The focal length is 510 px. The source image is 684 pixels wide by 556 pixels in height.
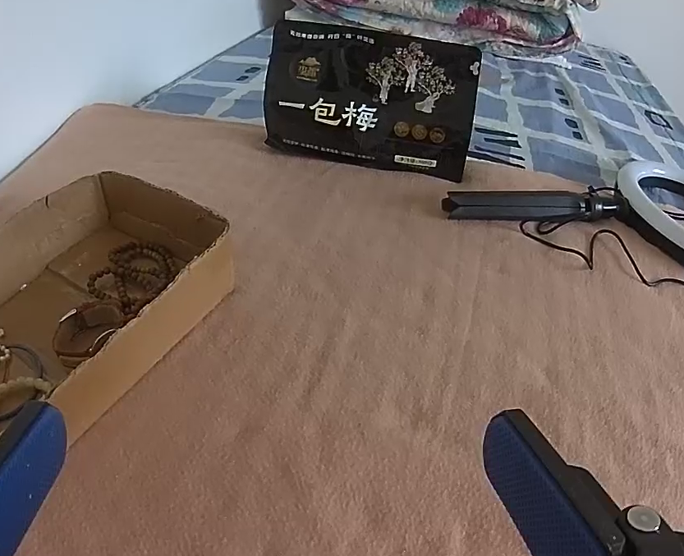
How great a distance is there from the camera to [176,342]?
1.156 ft

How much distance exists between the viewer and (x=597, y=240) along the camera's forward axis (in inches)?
19.49

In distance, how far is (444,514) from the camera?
271 millimetres

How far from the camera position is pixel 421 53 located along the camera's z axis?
0.50m

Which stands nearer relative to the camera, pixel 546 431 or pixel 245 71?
pixel 546 431

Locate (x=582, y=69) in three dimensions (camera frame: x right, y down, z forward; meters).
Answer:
(0.611, -0.498, 1.071)

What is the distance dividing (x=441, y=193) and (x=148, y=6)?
58.1 cm

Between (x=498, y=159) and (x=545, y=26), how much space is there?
0.59 metres

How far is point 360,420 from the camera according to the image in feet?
1.05

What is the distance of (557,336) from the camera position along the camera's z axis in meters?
0.39

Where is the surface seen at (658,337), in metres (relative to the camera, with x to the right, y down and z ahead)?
(0.288, 0.055, 0.389)

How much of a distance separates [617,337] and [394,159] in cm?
30.1

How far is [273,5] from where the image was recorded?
3.811 feet

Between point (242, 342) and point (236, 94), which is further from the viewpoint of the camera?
point (236, 94)

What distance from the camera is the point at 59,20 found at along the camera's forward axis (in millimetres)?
538

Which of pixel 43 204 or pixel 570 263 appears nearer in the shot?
pixel 43 204

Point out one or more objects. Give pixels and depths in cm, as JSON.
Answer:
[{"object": "pink blanket", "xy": [349, 428], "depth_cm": 31.5}]

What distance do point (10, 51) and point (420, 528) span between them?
65.4 cm
